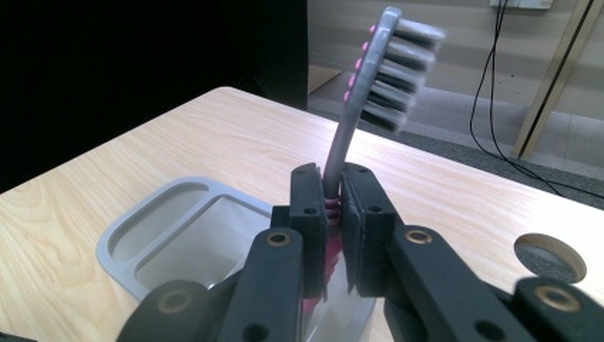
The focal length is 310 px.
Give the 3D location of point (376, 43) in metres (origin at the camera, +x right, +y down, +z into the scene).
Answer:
(0.022, -0.037, 0.089)

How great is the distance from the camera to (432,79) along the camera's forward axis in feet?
4.554

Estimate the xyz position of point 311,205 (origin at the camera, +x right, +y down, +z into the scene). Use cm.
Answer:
(0.3, 0.9, 8.1)

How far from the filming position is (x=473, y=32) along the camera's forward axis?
1175 millimetres

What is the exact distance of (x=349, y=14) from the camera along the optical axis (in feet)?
4.744

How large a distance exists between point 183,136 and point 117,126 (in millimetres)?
733

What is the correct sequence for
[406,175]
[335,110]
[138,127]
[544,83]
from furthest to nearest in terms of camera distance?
[335,110], [544,83], [138,127], [406,175]

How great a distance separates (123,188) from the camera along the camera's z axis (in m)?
0.391

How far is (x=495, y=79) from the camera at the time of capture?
123.2cm

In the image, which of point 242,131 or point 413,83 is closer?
point 413,83

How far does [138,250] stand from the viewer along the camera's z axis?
0.188 m

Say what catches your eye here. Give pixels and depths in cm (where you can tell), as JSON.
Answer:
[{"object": "grey toothbrush", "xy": [371, 79]}, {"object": "holder", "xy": [163, 235], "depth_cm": 17.2}]

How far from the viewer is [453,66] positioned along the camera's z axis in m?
1.297

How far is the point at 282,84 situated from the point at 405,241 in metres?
1.430

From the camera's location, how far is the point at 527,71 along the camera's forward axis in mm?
1151

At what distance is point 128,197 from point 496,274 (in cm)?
39.6

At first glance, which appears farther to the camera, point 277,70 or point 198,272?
point 277,70

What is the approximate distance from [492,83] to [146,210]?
55.67 inches
